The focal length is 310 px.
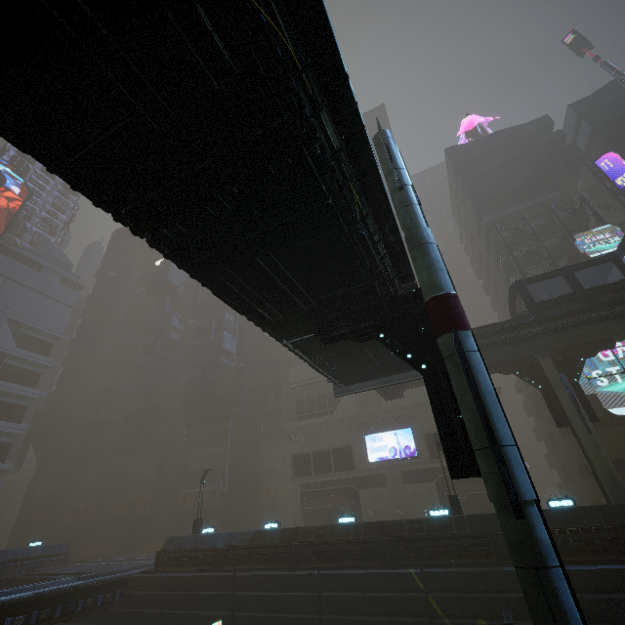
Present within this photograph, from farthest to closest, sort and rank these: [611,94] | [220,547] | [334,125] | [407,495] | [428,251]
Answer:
[611,94] > [407,495] > [220,547] > [428,251] > [334,125]

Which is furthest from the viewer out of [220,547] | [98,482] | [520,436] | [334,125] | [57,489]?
[520,436]

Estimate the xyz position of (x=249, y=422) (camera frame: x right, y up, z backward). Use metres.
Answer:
(-8.88, -15.49, -44.06)

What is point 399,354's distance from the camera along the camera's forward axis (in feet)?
28.6

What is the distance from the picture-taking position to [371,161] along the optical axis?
6.64 metres

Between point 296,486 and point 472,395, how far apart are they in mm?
35279

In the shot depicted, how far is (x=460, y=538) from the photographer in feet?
55.1

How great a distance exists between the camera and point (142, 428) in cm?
4694

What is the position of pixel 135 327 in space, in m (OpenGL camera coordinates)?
(-37.12, -3.17, -65.44)

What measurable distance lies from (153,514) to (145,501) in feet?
6.59

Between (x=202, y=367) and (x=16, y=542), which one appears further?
(x=16, y=542)

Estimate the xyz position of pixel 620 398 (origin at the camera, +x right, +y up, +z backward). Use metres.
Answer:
(23.54, -6.60, -23.88)

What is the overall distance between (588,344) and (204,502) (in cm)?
4307

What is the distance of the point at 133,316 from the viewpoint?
6725cm

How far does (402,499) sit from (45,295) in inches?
2819

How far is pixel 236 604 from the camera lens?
1939cm

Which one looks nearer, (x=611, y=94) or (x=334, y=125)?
(x=334, y=125)

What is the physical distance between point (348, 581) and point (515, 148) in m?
47.9

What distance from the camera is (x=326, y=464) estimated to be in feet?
118

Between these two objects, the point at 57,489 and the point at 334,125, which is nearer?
the point at 334,125

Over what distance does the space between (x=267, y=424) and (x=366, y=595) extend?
29.9 meters

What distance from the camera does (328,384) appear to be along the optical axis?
41156mm

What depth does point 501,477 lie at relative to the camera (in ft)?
18.4
